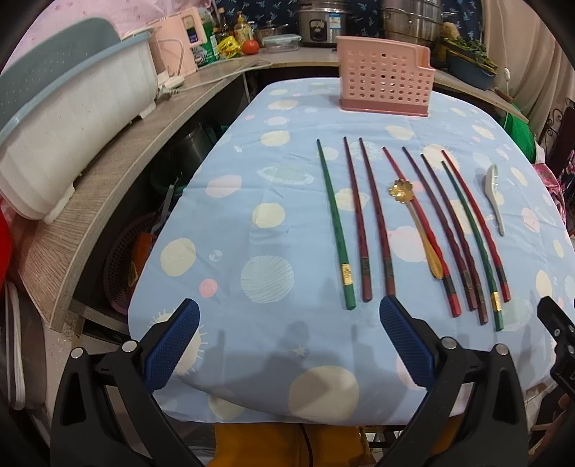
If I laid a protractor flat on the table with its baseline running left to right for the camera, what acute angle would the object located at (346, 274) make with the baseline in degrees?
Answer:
about 86 degrees
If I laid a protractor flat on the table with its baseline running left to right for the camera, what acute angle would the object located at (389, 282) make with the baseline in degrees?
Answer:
about 85 degrees
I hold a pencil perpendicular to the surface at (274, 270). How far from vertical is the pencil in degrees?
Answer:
about 0 degrees
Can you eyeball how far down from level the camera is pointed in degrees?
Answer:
about 55 degrees
